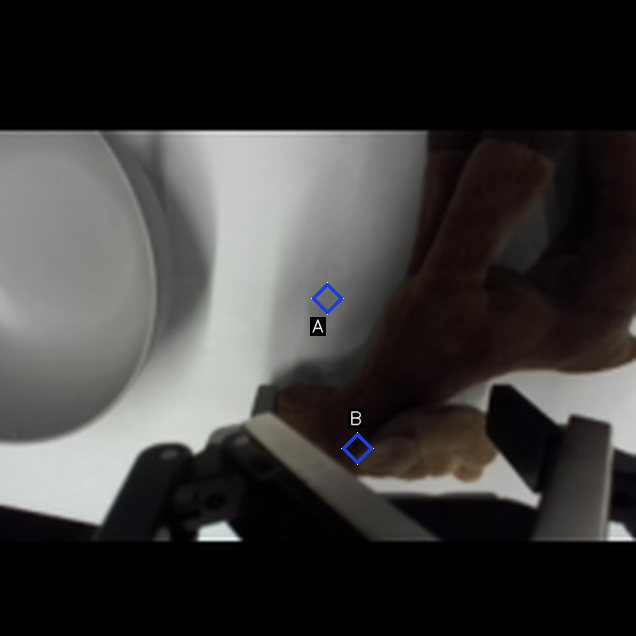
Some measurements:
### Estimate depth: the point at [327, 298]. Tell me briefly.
About 0.213 m.

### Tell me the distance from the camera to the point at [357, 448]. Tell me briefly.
I'd say 0.167 m.

